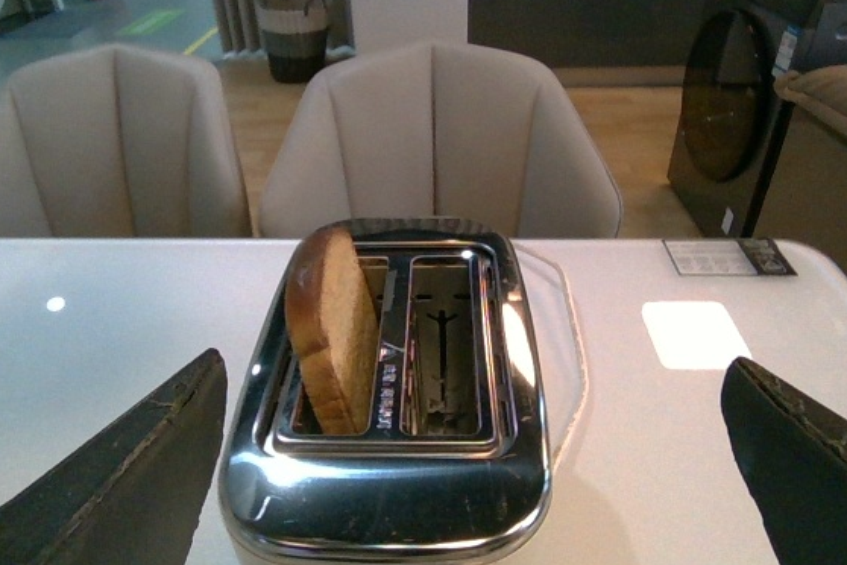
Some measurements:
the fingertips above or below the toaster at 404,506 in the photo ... above
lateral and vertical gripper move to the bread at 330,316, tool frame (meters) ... left 0.057; down 0.121
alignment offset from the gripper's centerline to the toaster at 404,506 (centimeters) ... left 1.6; down 15.2
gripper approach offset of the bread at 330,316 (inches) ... 6.8
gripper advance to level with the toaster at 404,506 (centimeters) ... 8.5
